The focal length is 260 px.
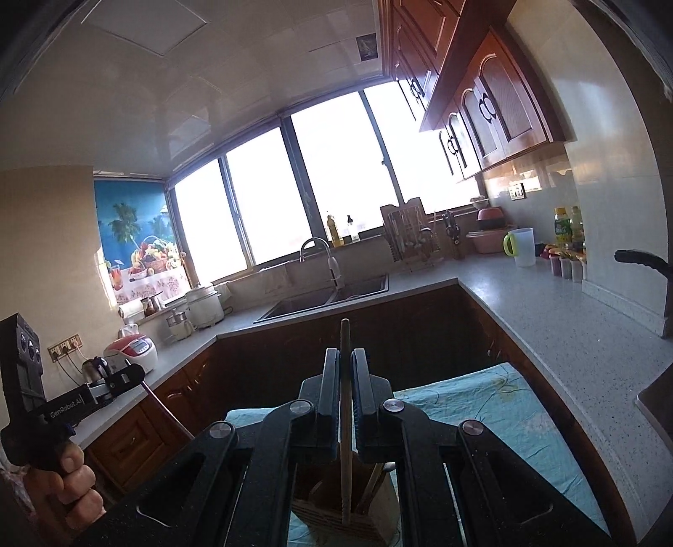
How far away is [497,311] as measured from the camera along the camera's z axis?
68.1 cm

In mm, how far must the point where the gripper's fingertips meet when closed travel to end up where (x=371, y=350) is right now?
1224

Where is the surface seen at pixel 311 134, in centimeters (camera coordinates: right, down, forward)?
(-24.1, -122.1, 178.4)

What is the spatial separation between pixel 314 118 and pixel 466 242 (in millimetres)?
1489

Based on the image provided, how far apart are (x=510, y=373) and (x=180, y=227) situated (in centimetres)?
266.8

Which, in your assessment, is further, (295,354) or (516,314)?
(295,354)

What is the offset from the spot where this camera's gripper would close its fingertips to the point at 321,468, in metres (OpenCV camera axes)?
(-0.028, 0.200, 0.152)

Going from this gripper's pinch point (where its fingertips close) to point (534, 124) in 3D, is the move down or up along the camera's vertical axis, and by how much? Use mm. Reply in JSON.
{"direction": "up", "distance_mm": 513}

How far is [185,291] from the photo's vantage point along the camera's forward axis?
2091 mm

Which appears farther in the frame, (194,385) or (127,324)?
(127,324)

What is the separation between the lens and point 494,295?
2.611ft

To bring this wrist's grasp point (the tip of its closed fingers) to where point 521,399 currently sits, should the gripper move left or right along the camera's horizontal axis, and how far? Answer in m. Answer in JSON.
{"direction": "right", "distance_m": 0.357}

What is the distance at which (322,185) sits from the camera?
6.131 feet

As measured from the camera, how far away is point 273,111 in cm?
170.7

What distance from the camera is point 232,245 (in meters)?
2.101

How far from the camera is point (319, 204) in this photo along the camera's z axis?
6.245ft

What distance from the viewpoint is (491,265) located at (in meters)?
1.122

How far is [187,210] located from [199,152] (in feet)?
1.883

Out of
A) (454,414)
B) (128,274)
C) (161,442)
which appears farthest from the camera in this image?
(128,274)

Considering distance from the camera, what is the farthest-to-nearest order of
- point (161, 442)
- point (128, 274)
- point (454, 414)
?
point (128, 274)
point (161, 442)
point (454, 414)

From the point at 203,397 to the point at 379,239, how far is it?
146.1 centimetres

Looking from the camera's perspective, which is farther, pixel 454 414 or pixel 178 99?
pixel 178 99

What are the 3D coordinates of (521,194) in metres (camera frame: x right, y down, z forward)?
(1.012, -0.530, 1.130)

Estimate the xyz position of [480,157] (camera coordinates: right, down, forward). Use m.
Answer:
(0.642, -0.605, 0.960)

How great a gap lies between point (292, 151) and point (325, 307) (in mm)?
1309

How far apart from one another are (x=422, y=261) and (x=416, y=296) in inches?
16.62

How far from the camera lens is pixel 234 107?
143.3cm
